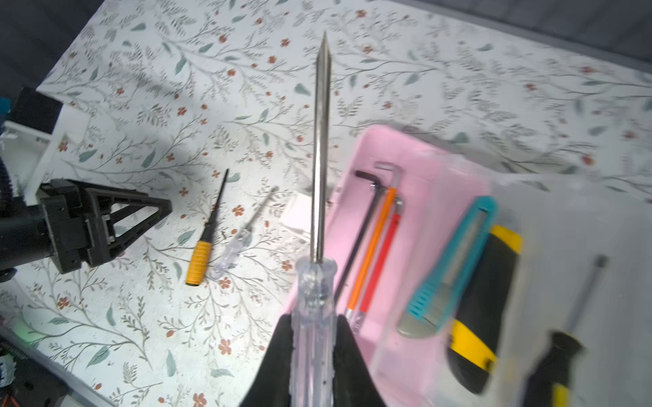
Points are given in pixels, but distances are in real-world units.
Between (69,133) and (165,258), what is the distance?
0.596 feet

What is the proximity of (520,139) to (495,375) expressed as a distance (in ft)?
1.004

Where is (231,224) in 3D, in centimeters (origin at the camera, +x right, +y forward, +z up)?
(-12.1, 33.5, -3.6)

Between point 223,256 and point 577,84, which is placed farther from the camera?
point 577,84

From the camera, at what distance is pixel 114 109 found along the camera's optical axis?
39.8cm

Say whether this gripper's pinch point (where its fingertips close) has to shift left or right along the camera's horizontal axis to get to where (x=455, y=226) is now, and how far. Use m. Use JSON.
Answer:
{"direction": "right", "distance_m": 0.153}

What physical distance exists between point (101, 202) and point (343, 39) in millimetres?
412

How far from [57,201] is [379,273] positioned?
0.330 meters

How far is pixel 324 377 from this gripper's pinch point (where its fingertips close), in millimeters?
29

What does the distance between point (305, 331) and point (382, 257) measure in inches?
9.44

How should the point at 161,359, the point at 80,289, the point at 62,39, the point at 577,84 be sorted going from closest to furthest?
the point at 161,359
the point at 80,289
the point at 577,84
the point at 62,39

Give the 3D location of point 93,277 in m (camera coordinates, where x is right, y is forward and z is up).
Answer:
(-0.319, 0.330, -0.107)

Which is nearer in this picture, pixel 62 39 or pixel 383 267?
pixel 383 267

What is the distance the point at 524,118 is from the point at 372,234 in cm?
29.1

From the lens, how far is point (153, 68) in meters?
0.414

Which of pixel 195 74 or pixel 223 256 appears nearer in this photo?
pixel 223 256

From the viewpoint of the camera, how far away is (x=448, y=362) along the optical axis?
8.01 inches

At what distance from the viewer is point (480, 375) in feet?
0.631

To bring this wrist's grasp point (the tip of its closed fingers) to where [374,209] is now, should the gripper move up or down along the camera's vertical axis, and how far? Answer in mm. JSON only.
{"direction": "up", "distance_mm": 36}

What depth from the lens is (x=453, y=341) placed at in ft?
0.671

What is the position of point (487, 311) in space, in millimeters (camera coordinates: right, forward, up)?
(156, 205, -95)

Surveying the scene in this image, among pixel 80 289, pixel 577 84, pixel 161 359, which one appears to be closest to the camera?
pixel 161 359

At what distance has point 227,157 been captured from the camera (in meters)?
0.362

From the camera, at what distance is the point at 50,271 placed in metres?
0.336

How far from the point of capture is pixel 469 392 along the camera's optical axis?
20.3cm

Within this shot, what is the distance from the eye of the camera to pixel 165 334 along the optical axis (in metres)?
0.305

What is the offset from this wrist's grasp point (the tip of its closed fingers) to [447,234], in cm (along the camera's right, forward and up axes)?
(14.6, 15.3, 1.4)
